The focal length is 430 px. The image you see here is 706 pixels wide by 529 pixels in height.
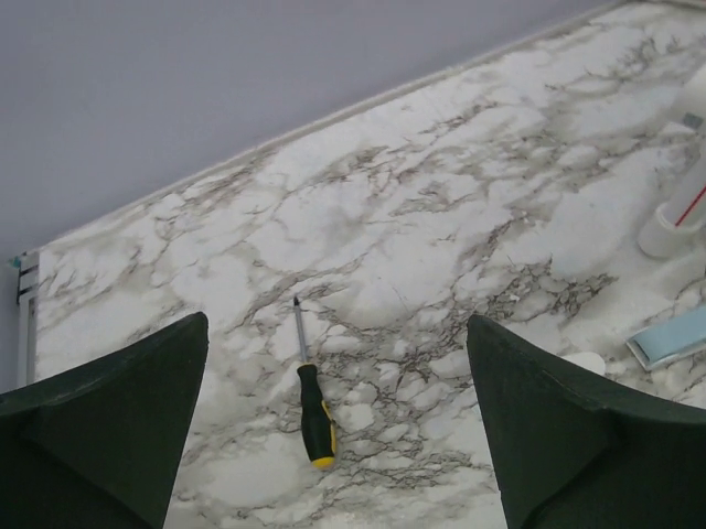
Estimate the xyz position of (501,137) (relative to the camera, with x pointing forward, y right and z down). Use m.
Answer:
(0.488, 0.164, -0.150)

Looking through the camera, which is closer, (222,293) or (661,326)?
(661,326)

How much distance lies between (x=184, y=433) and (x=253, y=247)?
13.98 inches

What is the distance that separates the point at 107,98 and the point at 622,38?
60.8cm

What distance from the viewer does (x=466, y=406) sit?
1.149 ft

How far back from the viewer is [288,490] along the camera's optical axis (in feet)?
1.12

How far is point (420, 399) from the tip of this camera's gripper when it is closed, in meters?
0.24

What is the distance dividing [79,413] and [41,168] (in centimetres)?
51.0

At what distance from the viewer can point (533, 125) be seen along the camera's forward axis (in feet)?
1.60

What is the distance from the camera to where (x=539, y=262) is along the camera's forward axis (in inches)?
15.84

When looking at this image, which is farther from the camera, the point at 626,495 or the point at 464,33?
the point at 464,33

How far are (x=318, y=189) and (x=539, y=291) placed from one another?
10.25 inches

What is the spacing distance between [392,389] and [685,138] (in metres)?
0.40

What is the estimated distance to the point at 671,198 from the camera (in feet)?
1.10

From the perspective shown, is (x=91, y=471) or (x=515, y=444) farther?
(x=515, y=444)

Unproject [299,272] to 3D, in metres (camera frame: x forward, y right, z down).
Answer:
(0.443, -0.058, 0.003)

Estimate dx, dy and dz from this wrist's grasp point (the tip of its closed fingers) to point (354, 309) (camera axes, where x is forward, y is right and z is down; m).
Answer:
(0.263, 0.005, 0.018)

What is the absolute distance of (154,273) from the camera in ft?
1.56

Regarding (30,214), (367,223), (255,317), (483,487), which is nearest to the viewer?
(483,487)

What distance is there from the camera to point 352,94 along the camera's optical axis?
21.75 inches

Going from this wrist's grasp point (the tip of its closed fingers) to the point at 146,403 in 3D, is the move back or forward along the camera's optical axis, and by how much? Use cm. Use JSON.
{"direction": "back", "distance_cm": 4.4}

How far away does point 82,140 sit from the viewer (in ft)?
1.52

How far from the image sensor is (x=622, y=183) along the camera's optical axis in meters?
0.43

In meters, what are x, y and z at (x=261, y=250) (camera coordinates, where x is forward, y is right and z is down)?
(0.465, -0.102, -0.021)

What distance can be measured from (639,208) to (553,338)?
0.16 metres

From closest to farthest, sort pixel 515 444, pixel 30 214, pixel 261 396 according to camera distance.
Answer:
1. pixel 515 444
2. pixel 261 396
3. pixel 30 214

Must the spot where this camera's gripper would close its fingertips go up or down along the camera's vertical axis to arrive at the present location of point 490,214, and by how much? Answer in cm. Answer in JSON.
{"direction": "up", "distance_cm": 7.5}
